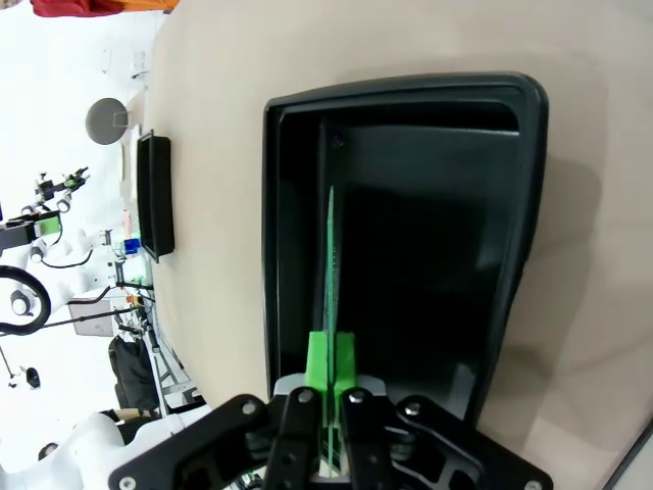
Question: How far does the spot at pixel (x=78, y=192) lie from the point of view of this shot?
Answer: 247.3 centimetres

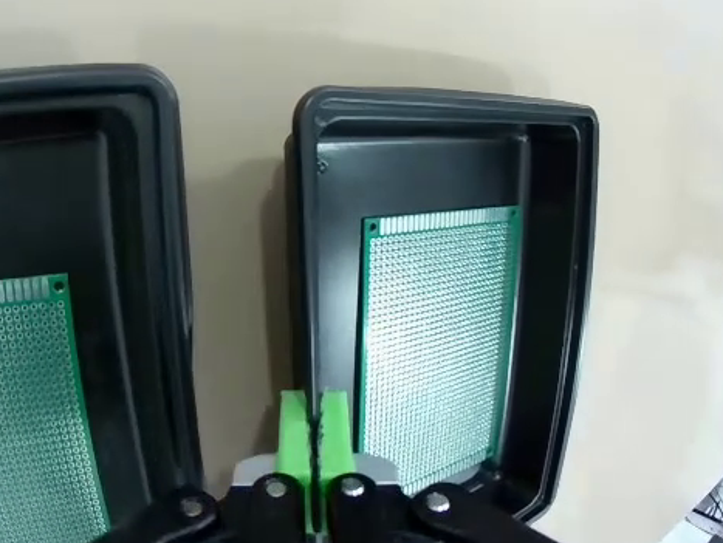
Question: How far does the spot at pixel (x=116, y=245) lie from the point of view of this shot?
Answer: 14.2 centimetres

